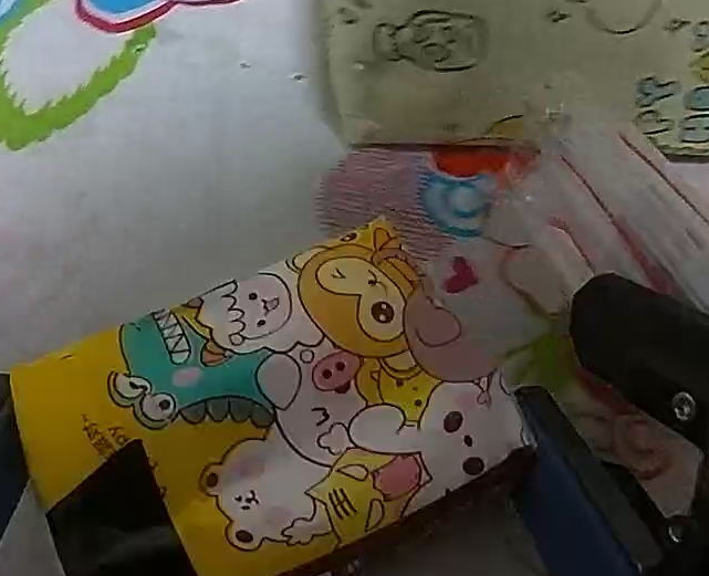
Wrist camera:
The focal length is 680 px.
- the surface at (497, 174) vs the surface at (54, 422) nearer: the surface at (54, 422)
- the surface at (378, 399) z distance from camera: 10 cm
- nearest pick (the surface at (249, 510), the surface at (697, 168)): the surface at (249, 510)
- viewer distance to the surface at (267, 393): 10 cm
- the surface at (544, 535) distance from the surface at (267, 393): 5 cm
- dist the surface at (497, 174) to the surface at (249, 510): 11 cm
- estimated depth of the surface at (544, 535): 10 cm
